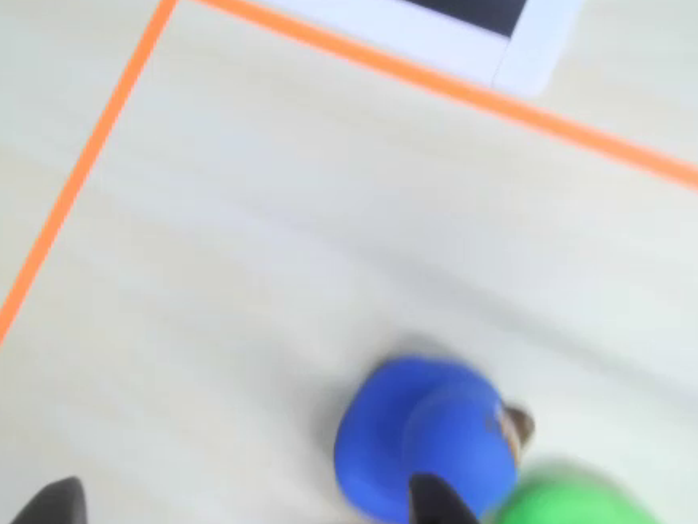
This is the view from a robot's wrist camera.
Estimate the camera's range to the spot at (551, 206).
I'd say 23.1 centimetres.
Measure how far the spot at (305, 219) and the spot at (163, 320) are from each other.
~7.4 centimetres
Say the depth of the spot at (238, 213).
Close to 24.6 centimetres.
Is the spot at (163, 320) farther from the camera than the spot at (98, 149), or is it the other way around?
The spot at (98, 149).
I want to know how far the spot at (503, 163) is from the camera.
Maybe 24.1 centimetres.
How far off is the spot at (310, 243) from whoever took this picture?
23.6 centimetres, roughly.
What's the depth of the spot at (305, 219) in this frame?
I'd estimate 24.0 centimetres.
